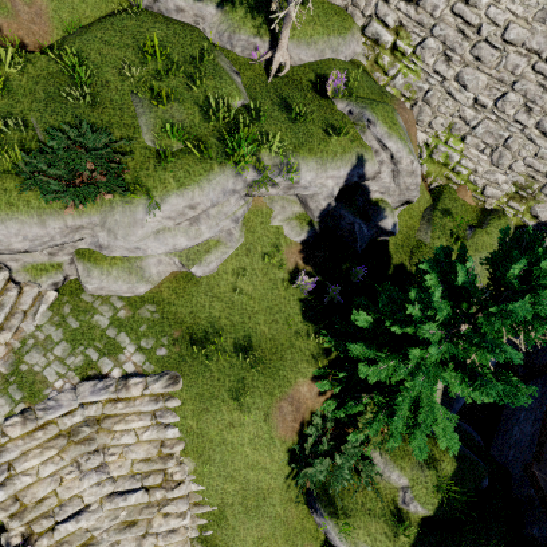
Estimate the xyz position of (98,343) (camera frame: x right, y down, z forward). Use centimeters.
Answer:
(-403, 160, 1002)

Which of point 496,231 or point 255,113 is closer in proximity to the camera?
point 255,113

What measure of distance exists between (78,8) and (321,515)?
1457cm

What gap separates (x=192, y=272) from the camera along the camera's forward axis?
1080 cm

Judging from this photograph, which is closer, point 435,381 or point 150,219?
point 435,381

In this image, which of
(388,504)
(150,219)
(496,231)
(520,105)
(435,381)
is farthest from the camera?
(496,231)

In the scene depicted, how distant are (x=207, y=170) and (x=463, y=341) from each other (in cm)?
620

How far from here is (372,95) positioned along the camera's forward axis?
11527 mm

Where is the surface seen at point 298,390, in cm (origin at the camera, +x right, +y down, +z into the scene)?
(62, 290, 1083)

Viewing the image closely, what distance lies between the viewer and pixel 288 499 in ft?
35.0

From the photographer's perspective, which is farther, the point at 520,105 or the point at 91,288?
the point at 520,105

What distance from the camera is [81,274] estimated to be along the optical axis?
1033cm

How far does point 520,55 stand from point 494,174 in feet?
11.5

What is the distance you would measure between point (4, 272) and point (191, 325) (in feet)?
14.3

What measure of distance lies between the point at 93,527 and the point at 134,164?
7.83 meters

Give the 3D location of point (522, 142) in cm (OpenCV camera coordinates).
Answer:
(739, -391, 1251)

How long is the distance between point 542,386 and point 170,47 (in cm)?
1571

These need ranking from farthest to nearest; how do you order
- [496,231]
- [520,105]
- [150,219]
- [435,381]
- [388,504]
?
[496,231] → [520,105] → [388,504] → [150,219] → [435,381]

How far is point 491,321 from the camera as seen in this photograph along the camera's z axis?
23.1ft

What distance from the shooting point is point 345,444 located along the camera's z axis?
1050cm

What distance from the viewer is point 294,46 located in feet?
39.3

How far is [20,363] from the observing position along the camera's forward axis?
9.50 metres

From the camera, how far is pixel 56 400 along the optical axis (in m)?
9.22
